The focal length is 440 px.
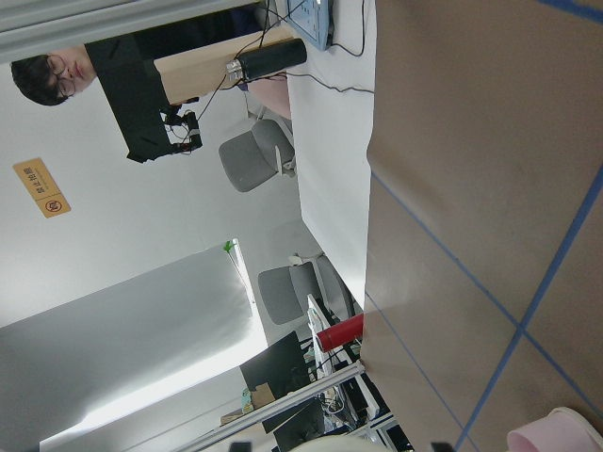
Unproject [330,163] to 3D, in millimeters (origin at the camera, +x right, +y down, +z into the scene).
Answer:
(86, -190, 1353)

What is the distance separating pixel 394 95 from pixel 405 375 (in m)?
0.721

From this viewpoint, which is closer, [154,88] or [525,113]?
[525,113]

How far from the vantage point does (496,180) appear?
1.803 feet

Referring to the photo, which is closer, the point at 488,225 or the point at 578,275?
the point at 578,275

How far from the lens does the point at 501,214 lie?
56.3cm

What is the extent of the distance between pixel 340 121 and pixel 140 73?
54.5 centimetres

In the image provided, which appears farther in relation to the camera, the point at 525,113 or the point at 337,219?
the point at 337,219

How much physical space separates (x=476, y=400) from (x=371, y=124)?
0.623m

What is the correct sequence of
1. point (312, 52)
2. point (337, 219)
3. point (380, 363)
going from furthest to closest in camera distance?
1. point (337, 219)
2. point (380, 363)
3. point (312, 52)

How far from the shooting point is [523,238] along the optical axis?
542mm

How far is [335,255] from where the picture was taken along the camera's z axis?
163.1cm

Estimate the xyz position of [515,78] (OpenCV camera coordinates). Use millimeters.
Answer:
(228, -156, 464)

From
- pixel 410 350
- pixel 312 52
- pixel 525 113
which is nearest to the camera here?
pixel 525 113

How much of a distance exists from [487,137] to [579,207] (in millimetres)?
138

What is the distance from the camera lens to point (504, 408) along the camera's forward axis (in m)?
0.724

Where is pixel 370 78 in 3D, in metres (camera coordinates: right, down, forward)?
(0.149, -0.320, 0.953)

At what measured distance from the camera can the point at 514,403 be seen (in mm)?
689

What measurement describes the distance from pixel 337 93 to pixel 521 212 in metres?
0.705

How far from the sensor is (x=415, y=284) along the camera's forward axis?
86.6cm

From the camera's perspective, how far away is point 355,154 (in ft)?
3.819

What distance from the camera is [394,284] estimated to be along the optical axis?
96.5 cm

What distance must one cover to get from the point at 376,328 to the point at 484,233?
63.1cm
